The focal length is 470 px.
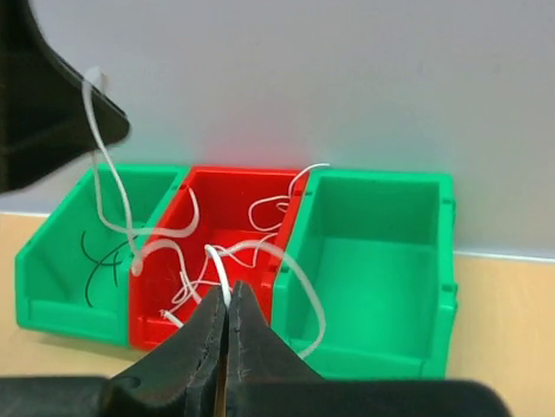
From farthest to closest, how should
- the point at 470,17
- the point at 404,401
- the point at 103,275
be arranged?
the point at 103,275, the point at 470,17, the point at 404,401

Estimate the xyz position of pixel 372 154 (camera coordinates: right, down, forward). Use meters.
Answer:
(0.082, -0.047, 0.414)

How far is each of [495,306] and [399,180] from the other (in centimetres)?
13.2

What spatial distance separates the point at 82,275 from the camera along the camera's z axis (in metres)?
0.469

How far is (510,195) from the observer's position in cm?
40.0

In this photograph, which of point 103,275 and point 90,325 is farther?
point 103,275

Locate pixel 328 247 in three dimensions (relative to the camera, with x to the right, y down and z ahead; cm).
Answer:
(5.0, 3.9, 46.1)

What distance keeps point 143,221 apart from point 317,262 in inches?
8.81

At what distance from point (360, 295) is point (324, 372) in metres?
0.101

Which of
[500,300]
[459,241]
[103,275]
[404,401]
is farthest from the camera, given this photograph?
[103,275]

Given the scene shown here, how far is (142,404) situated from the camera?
3.9 cm

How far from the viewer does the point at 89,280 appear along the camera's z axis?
473 mm

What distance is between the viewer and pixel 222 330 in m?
0.102

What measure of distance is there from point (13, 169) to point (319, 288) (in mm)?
291

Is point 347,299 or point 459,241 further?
point 459,241

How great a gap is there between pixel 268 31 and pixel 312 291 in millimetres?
217

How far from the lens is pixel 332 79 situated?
1.251ft

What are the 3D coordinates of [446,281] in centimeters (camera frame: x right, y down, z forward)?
(11.5, 5.0, 32.2)

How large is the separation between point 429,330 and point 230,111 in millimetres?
249

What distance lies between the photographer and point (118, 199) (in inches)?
20.47

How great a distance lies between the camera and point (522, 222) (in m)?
0.412

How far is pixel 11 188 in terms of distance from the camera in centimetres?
19.4
